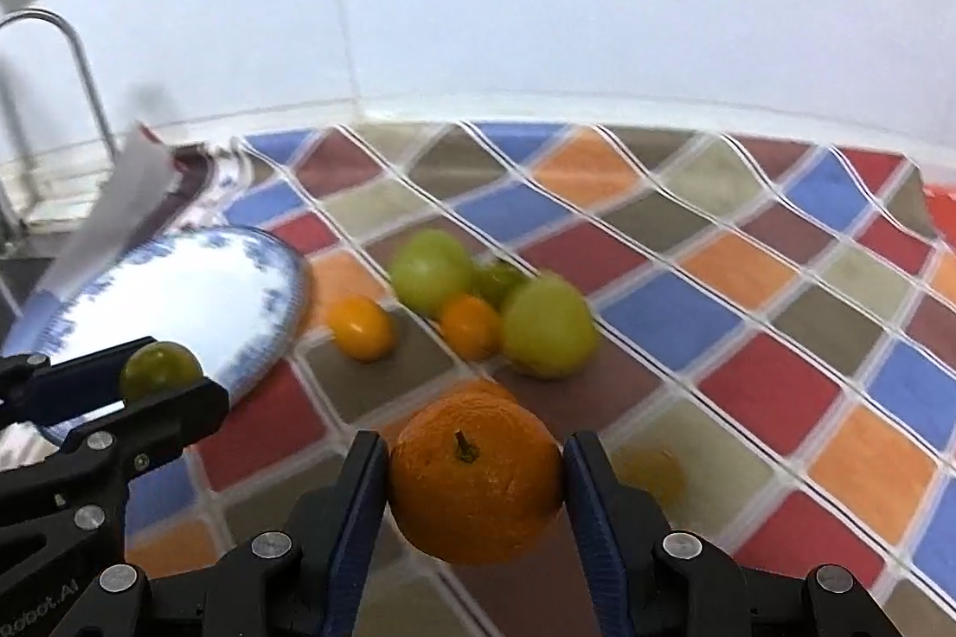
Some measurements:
[INFO] the orange @ <363, 331> z distance from camera: 11 inches
